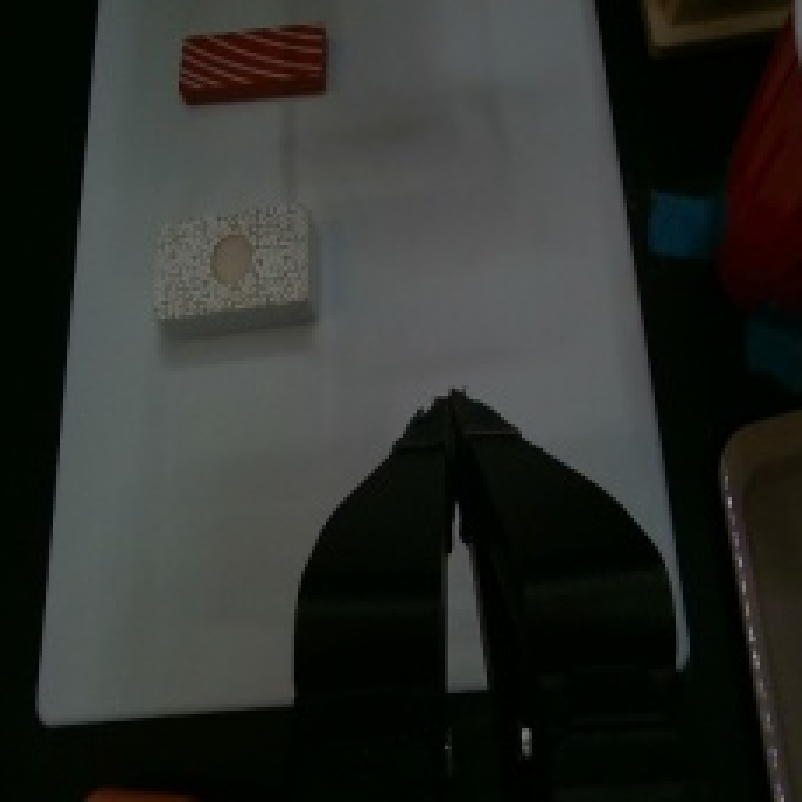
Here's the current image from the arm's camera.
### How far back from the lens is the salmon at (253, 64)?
0.273 metres.

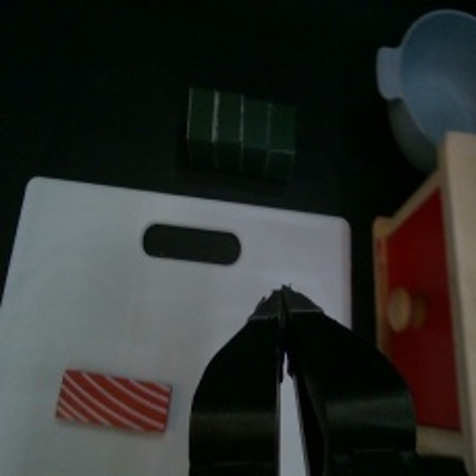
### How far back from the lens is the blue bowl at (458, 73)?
0.285 metres.

